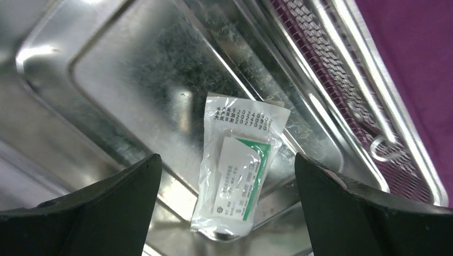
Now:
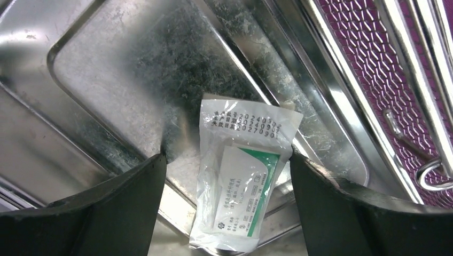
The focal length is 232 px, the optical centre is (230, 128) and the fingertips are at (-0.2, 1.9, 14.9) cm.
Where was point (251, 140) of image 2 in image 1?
[247, 132]
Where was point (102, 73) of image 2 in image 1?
[113, 78]
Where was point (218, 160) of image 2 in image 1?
[219, 149]
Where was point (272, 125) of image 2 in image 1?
[264, 120]
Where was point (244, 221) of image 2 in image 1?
[240, 206]
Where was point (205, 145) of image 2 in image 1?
[208, 136]
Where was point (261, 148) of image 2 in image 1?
[255, 139]
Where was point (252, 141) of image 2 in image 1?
[248, 133]
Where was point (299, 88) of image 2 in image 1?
[278, 86]
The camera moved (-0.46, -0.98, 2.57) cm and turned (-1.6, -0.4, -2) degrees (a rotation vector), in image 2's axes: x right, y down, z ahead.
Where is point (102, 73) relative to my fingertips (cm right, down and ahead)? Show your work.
Same point in image 1: (113, 78)
Lens distortion: small
Corrected for the turn = (113, 78) rotated by (1.6, 0.4, 2) degrees = (116, 67)
Parallax in x = 116 - 102 = 14 px
Pixels from centre = 116 - 230 = -114 px
Depth = (focal length · move right - pixels from centre · move ahead) / parallax = (232 · (-0.46) - (-114) · 2.57) / 14 = (-106.72 - (-292.98)) / 14 = 186.26 / 14 = 13.3 cm
Right of the camera = (x - centre x) · depth / focal length = (102 - 230) · 13.3 / 232 = -7.3 cm
Down from the camera = (y - centre y) · depth / focal length = (73 - 128) · 13.3 / 232 = -3.2 cm
From the fingertips = (right, down, depth) - fingertips = (-7.3, -3.2, 13.3) - (-0.2, 1.9, 14.9) = (-7.1, -5.1, -1.6) cm
Between the fingers? no
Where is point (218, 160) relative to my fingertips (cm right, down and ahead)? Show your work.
Same point in image 1: (219, 149)
Lens distortion: small
Corrected for the turn = (219, 149) rotated by (1.6, 0.4, 2) degrees = (220, 142)
Parallax in y = 142 - 160 = -18 px
Pixels from centre = 142 - 128 = 14 px
Depth = (focal length · move down - pixels from centre · move ahead) / parallax = (232 · (-0.98) - 14 · 2.57) / (-18) = (-227.36 - 35.98) / (-18) = -263.34 / (-18) = 14.6 cm
Right of the camera = (x - centre x) · depth / focal length = (218 - 230) · 14.6 / 232 = -0.8 cm
Down from the camera = (y - centre y) · depth / focal length = (160 - 128) · 14.6 / 232 = 2.0 cm
From the fingertips = (right, down, depth) - fingertips = (-0.8, 2.0, 14.6) - (-0.2, 1.9, 14.9) = (-0.6, 0.1, -0.3) cm
Between the fingers? yes
